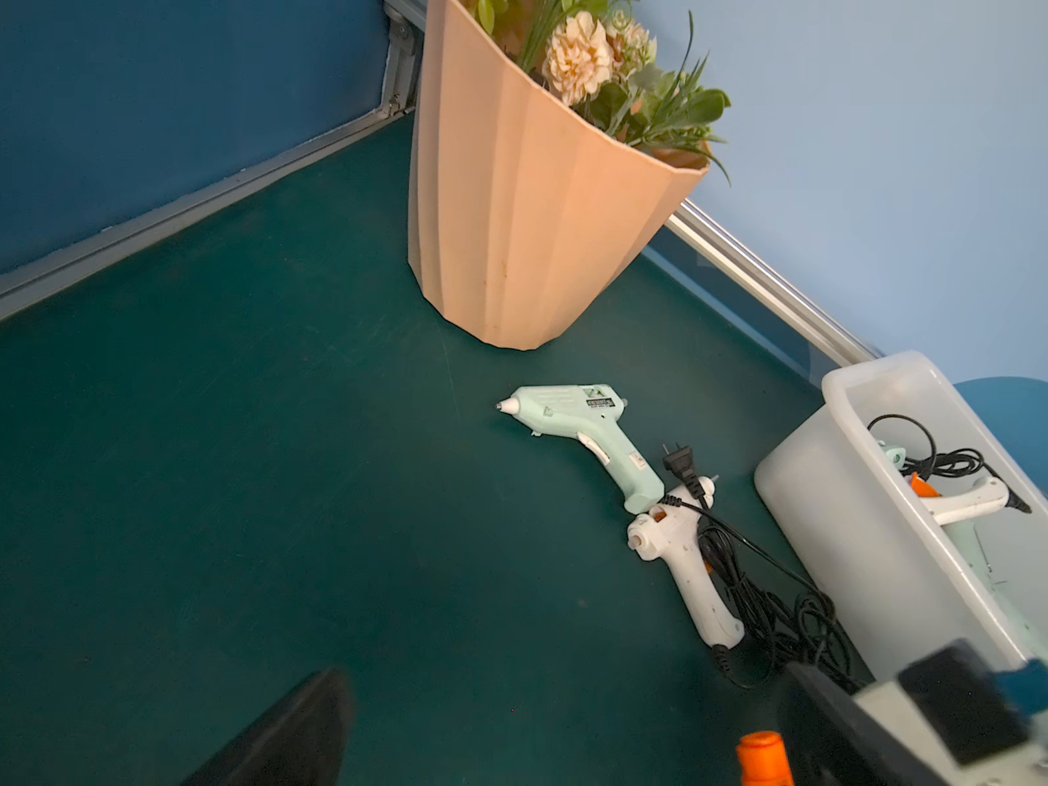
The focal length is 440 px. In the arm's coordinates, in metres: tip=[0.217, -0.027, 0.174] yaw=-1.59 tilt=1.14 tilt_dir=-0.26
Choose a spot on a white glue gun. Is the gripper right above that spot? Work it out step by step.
White glue gun: at (663, 530)
Spot straight below the gripper: (409, 721)
Error right in the picture ≈ 0.151 m
Error up in the picture ≈ 0.111 m
Picture right, in the arm's axes = (cos(yaw), sin(yaw)) = (cos(-1.59), sin(-1.59)) = (-0.019, -1.000)
Picture up, in the arm's axes = (-sin(yaw), cos(yaw)) = (1.000, -0.019)
Move = error right · picture right + error up · picture up = 0.151 · (-0.019, -1.000) + 0.111 · (1.000, -0.019) = (0.108, -0.153) m
Target = tip + move = (0.217, -0.027) + (0.108, -0.153) = (0.325, -0.180) m
Distance to move = √(0.108² + (-0.153)²) = 0.187 m
Lined up (within 0.02 m)? 0.187 ≥ 0.02, so no
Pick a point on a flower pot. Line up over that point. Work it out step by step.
Flower pot: at (540, 203)
Spot straight below the gripper: (409, 721)
Error right in the picture ≈ -0.001 m
Error up in the picture ≈ 0.222 m
Picture right, in the arm's axes = (cos(yaw), sin(yaw)) = (cos(-1.59), sin(-1.59)) = (-0.019, -1.000)
Picture up, in the arm's axes = (-sin(yaw), cos(yaw)) = (1.000, -0.019)
Move = error right · picture right + error up · picture up = -0.001 · (-0.019, -1.000) + 0.222 · (1.000, -0.019) = (0.222, -0.003) m
Target = tip + move = (0.217, -0.027) + (0.222, -0.003) = (0.439, -0.030) m
Distance to move = √(0.222² + (-0.003)²) = 0.222 m
Lined up before moving (within 0.02 m)? 0.222 ≥ 0.02, so no
